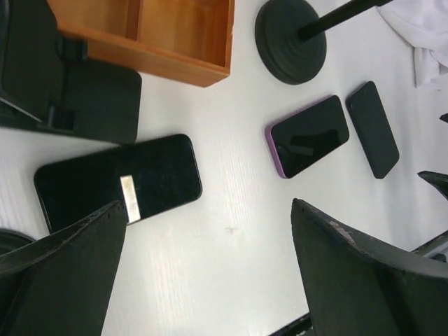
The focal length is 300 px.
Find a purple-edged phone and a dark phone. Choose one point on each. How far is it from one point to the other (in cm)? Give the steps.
Purple-edged phone: pixel (310, 133), depth ~ 39.6 cm
Dark phone: pixel (141, 174), depth ~ 28.8 cm
Difference in the image plane ~ 20.3 cm
Depth difference = 39.6 - 28.8 = 10.8 cm
Straight-line distance = sqrt(difference in the image plane**2 + depth difference**2) = sqrt(20.3**2 + 10.8**2) = 23.0 cm
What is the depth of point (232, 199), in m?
0.344
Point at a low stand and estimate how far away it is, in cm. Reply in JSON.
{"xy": [292, 28], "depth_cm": 36.9}
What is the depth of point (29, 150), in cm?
24.6
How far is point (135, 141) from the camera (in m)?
0.290
